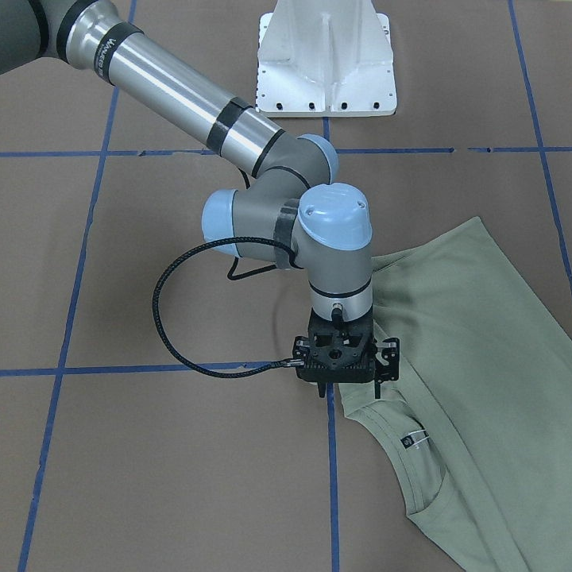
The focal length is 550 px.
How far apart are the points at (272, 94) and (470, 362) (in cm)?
61.4
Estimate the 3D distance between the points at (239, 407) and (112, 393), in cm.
18.8
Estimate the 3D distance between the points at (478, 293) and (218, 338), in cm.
41.0
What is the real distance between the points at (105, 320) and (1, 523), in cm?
29.9
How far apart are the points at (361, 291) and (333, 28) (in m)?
0.538
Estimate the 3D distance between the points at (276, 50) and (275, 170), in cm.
47.6
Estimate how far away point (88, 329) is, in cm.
84.2
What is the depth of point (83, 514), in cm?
73.1
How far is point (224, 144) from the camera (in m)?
0.695
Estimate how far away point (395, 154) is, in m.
1.008
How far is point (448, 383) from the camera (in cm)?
81.8
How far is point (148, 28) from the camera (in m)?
1.109
